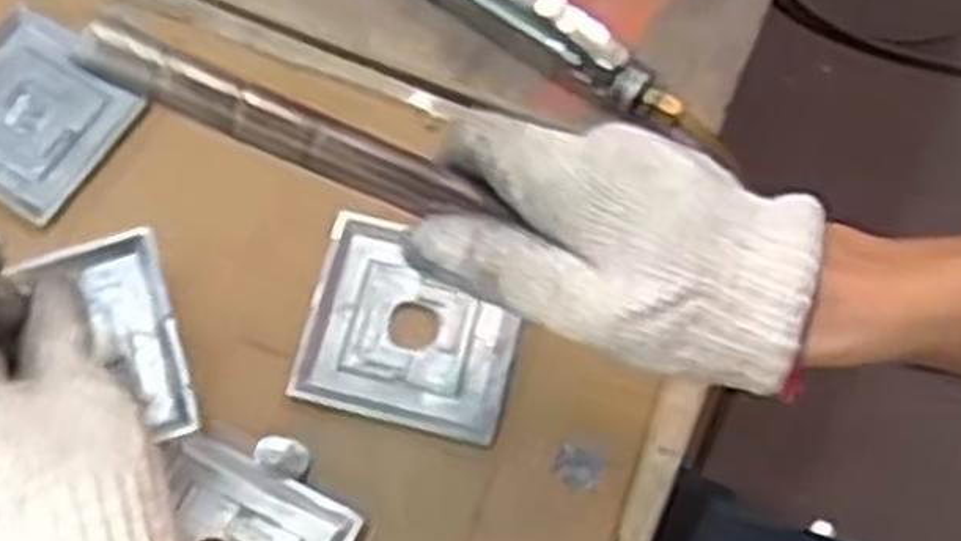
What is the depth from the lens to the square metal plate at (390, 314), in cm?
54.3
